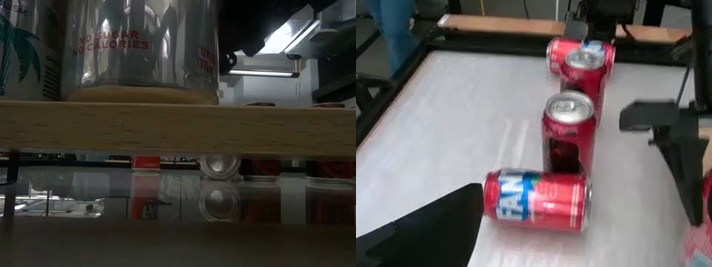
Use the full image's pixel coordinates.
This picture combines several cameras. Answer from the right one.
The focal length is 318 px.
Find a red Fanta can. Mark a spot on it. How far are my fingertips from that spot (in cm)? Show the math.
Where the fingertips would meet: pixel (593, 196), depth: about 11.0 cm
Red Fanta can: pixel (537, 200), depth: about 34.4 cm
Ahead = object depth - fingertip depth = 34.4 - 11.0 = 23.4 cm
Right of the fingertips: about -3.9 cm
Down from the fingertips: about 4.5 cm
Distance = sqrt(ahead^2 + right^2 + down^2) = sqrt(23.4^2 + (-3.9)^2 + 4.5^2) = 24.1 cm
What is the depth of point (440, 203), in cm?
8.6
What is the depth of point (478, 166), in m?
0.451
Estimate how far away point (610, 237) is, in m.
0.380
